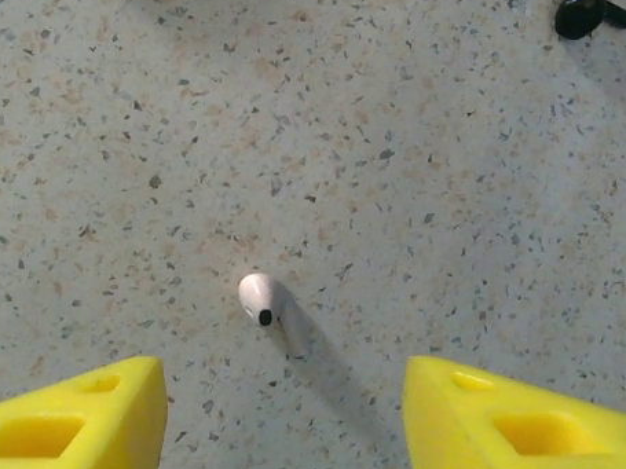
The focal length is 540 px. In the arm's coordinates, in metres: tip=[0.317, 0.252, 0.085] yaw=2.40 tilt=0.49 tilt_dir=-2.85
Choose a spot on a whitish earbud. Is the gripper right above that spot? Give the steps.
Whitish earbud: at (263, 301)
Where the gripper would land: (218, 288)
Gap right in the image ≈ 0.011 m
Gap up in the image ≈ -0.001 m
Image right, in the arm's axes = (cos(yaw), sin(yaw)) = (cos(2.40), sin(2.40)) = (-0.737, 0.675)
Image up, in the arm's axes = (-sin(yaw), cos(yaw)) = (-0.675, -0.737)
Move = gap right * image right + gap up * image up = 0.011 * (-0.737, 0.675) + (-0.001) * (-0.675, -0.737) = (-0.007, 0.008) m
New position = tip + move = (0.317, 0.252) + (-0.007, 0.008) = (0.310, 0.260) m
Distance to move = sqrt((-0.007)^2 + 0.008^2) = 0.011 m
Lined up (within 0.02 m)? 0.011 < 0.02, so yes
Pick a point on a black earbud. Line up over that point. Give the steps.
Black earbud: at (590, 14)
Where the gripper would land: (218, 288)
Gap right in the image ≈ 0.129 m
Gap up in the image ≈ 0.087 m
Image right, in the arm's axes = (cos(yaw), sin(yaw)) = (cos(2.40), sin(2.40)) = (-0.737, 0.675)
Image up, in the arm's axes = (-sin(yaw), cos(yaw)) = (-0.675, -0.737)
Move = gap right * image right + gap up * image up = 0.129 * (-0.737, 0.675) + 0.087 * (-0.675, -0.737) = (-0.154, 0.023) m
New position = tip + move = (0.317, 0.252) + (-0.154, 0.023) = (0.163, 0.275) m
Distance to move = sqrt((-0.154)^2 + 0.023^2) = 0.156 m
Lined up before the move (within 0.02 m)? 0.156 >= 0.02, so no
